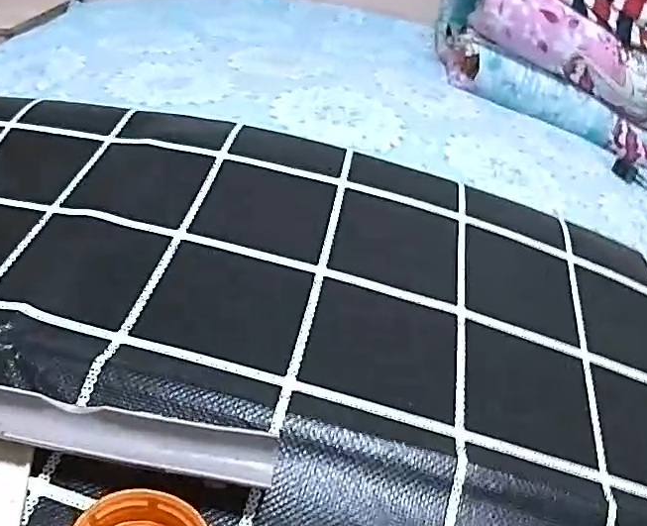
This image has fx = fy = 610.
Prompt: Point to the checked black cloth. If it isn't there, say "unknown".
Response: (351, 281)

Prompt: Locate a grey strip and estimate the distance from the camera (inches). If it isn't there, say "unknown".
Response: (82, 423), 5 inches

